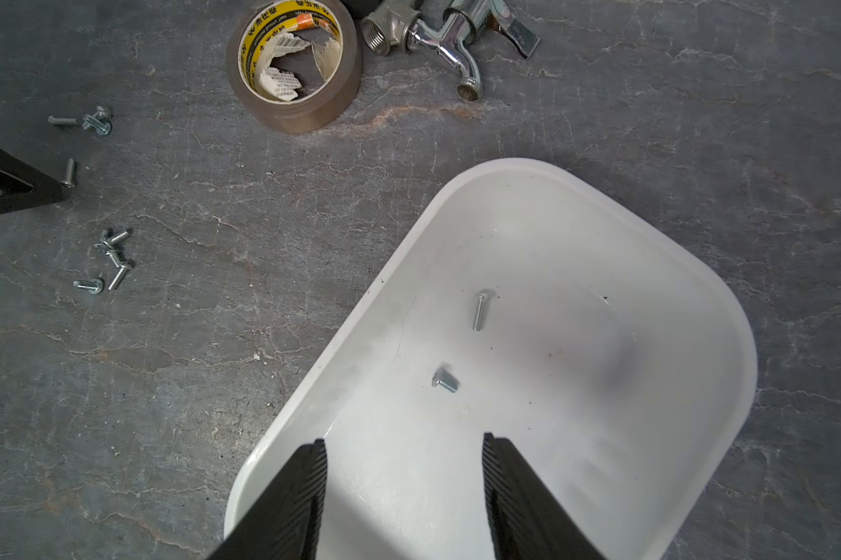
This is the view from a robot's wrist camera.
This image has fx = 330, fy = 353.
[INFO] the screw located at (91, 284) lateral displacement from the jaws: Left by 24 cm
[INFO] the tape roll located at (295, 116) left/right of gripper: Left
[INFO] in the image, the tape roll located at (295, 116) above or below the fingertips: Above
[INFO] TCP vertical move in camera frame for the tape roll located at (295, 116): Up
